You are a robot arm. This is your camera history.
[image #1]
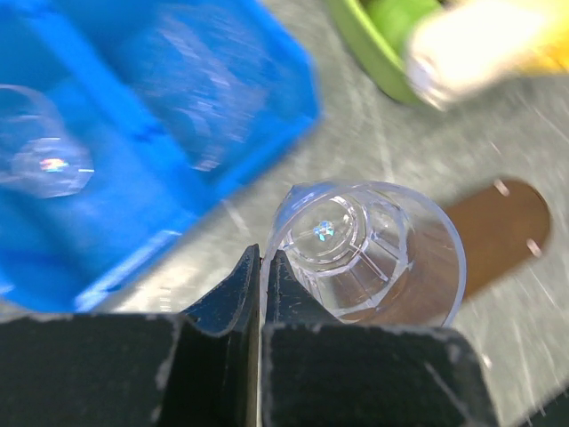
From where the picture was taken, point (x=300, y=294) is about 9.4 cm away.
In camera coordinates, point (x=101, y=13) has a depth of 34.5 cm.
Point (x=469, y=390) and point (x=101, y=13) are 43.1 cm apart.
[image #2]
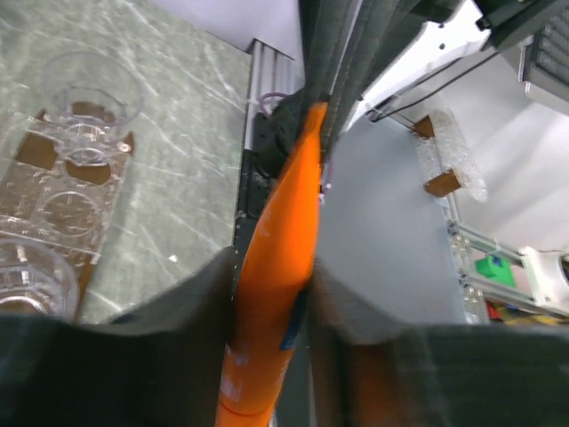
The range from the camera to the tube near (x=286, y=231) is 10.1 cm.
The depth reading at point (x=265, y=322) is 11.8 cm.
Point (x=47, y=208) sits 26.4 cm from the camera.
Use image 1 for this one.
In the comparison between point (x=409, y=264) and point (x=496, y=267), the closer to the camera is point (x=409, y=264).
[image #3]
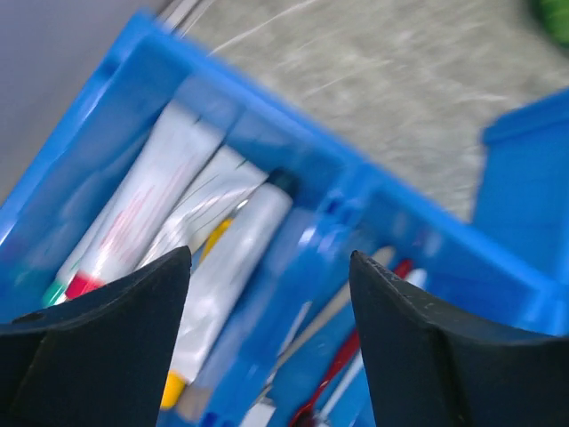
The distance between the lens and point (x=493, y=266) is 22.1 cm.
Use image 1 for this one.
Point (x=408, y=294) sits 17.1 cm from the camera.
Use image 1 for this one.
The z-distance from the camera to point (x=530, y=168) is 45.3 cm.
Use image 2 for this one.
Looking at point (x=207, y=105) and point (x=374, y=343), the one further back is point (x=207, y=105).
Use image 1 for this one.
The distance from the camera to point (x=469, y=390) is 3.1 cm.
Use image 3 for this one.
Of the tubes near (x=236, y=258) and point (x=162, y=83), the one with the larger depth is the tubes near (x=236, y=258).
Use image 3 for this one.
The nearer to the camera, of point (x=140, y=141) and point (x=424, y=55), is point (x=140, y=141).
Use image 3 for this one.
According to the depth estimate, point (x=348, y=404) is 30.6 cm from the camera.
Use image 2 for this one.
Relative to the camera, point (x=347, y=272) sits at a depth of 55.2 cm.
